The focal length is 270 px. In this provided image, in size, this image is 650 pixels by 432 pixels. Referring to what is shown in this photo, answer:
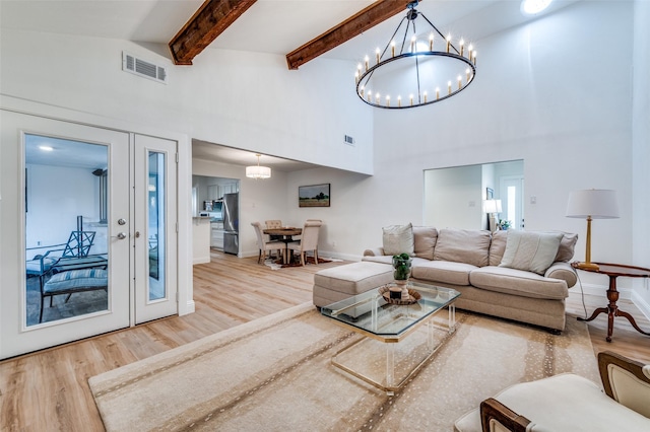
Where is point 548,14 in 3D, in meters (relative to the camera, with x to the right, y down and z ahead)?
(3.35, -3.01, 4.08)

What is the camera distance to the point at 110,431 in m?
1.42

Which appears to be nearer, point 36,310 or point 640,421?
point 640,421

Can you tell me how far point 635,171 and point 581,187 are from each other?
0.54 m

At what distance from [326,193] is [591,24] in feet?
17.2

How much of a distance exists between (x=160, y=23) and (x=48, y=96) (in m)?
1.15

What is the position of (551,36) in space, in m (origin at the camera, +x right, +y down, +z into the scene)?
(3.38, -2.69, 4.07)

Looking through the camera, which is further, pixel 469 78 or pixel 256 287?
pixel 256 287

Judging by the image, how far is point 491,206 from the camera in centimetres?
579

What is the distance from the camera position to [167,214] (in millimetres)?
2945

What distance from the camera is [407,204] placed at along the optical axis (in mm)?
5566

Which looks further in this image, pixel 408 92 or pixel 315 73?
pixel 408 92

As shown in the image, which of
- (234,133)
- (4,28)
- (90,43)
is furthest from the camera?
(234,133)

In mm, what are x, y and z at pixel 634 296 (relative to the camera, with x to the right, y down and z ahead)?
(3953, 1032, 3488)

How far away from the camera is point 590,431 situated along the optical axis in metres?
0.85

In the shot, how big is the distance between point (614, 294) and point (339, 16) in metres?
4.14

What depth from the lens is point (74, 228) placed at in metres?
2.48

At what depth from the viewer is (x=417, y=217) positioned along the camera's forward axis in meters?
5.43

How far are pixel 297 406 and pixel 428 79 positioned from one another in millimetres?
5751

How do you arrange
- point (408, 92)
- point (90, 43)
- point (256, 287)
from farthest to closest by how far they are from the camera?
1. point (408, 92)
2. point (256, 287)
3. point (90, 43)

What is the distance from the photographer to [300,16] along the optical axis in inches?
126

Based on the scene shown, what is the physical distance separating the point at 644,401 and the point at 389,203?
195 inches

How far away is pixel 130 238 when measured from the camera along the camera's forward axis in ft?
8.87
